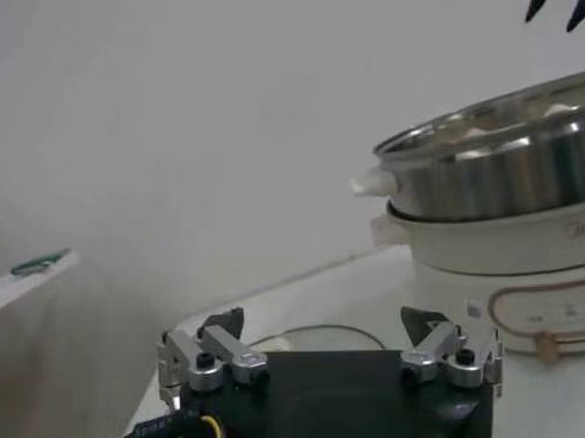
distance from camera to the spot at (x=98, y=339)? Report lengths in centimetres. Roughly is fine.

79 centimetres.

how far away is the spot at (x=123, y=161) from the camera in this shot
Report lengths in centimetres. Roughly is fine.

72 centimetres.

Based on this photo, what's the distance between the spot at (x=123, y=161) and the spot at (x=219, y=206)? Report lengths in centimetres. Roughly is fine.

19 centimetres.

The spot at (x=151, y=308) — depth? Report lengths in centimetres. Roughly is fine.

78 centimetres.

How far does the spot at (x=60, y=368) lie from the point of view of this shot? Report lengths in centimetres. Roughly is fine.

80 centimetres.

Estimate the distance that separates the spot at (x=98, y=339) and the spot at (x=151, y=308). Report lengths in centimetres. Roughly is fine.

13 centimetres.

does the spot at (x=45, y=360) exceed 100 centimetres in distance from the camera

No.

I want to know how far the spot at (x=219, y=206) is from the camera. Report lengths in centimetres. Roughly is fine.

74 centimetres.

